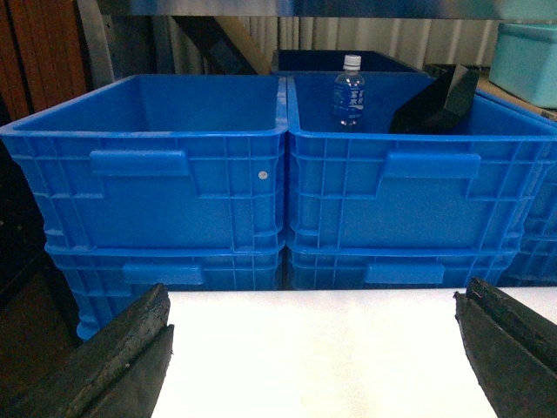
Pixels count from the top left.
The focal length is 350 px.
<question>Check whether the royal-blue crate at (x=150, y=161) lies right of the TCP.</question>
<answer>no</answer>
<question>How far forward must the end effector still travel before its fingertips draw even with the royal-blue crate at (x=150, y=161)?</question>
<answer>271 millimeters.</answer>
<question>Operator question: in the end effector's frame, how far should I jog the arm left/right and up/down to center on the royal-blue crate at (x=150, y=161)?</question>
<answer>149 millimeters left, 66 millimeters down.</answer>
